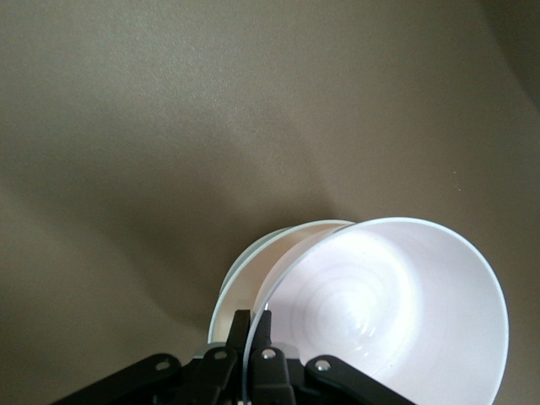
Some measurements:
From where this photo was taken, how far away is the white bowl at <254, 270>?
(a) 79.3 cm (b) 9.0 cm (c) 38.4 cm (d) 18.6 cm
d
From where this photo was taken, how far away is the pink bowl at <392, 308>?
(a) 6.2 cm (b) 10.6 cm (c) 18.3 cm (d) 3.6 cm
c
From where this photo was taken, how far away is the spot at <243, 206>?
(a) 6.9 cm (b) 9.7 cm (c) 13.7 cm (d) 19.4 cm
d
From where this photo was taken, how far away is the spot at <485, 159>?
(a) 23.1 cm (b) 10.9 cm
a
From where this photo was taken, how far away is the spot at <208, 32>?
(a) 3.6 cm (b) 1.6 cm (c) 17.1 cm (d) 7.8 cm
c
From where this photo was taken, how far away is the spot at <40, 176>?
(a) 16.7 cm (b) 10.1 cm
a
